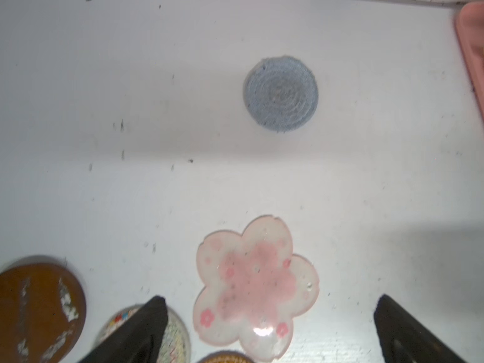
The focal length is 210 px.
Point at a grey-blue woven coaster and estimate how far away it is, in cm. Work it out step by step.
Position in the image: (280, 94)
Opposite edges: (273, 57), (287, 131)
Size in the image = sqrt((287 - 273)^2 + (131 - 57)^2) = 75 px
Actual size ≈ 10.7 cm
Distance from the camera = focal length * actual size / size in the image = 210 * 10.7 / 75 = 30.0 cm
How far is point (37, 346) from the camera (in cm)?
22.4
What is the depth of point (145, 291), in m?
0.251
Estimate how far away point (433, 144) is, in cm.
31.8
